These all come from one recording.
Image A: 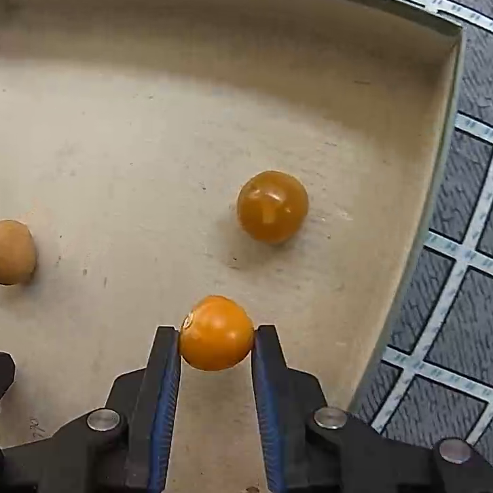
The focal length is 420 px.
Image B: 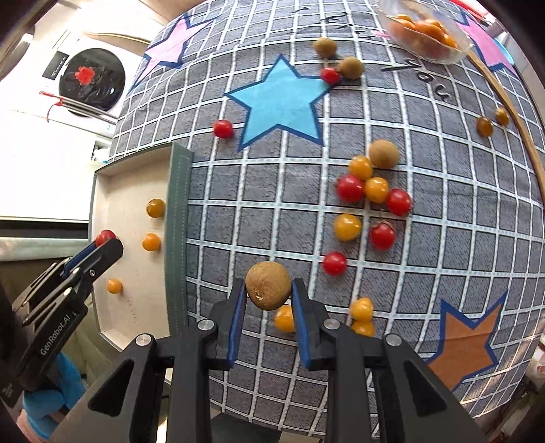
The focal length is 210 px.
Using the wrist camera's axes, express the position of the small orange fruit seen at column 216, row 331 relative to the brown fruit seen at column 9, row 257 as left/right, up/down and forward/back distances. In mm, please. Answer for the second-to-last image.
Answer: Right: 83 mm, down: 17 mm, back: 41 mm
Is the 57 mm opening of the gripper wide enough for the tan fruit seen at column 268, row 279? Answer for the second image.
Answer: Yes
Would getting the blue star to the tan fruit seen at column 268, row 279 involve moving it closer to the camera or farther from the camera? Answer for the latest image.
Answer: Closer
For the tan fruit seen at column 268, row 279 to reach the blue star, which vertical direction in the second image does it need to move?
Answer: Up
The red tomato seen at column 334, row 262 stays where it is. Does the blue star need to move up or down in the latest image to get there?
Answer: Down
